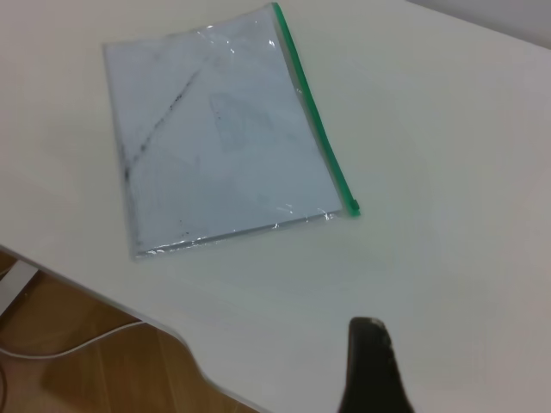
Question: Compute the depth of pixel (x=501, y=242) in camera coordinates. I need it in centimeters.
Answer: 54.6

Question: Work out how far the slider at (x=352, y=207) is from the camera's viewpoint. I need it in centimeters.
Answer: 56.0

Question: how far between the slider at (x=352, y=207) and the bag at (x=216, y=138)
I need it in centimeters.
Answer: 17.5

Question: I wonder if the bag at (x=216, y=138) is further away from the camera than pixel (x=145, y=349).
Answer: no

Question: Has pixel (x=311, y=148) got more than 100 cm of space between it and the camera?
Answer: no

